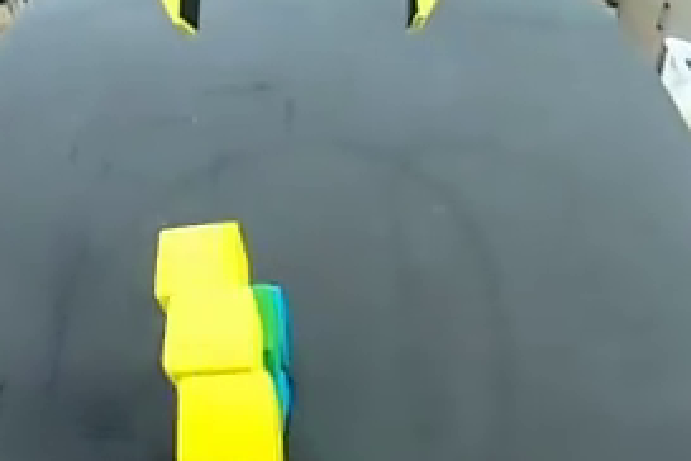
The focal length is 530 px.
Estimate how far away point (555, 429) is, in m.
0.233
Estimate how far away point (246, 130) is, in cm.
35.8
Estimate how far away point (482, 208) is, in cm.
30.5
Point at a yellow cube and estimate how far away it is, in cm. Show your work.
Location: (229, 436)
Endpoints: (179, 430), (283, 426)
Apparent span = sqrt((283 - 179)**2 + (430 - 426)**2) = 104 px
Actual span ~ 3.2 cm
Depth = focal length * actual span / apparent span = 530 * 3.2 / 104 = 16.3 cm
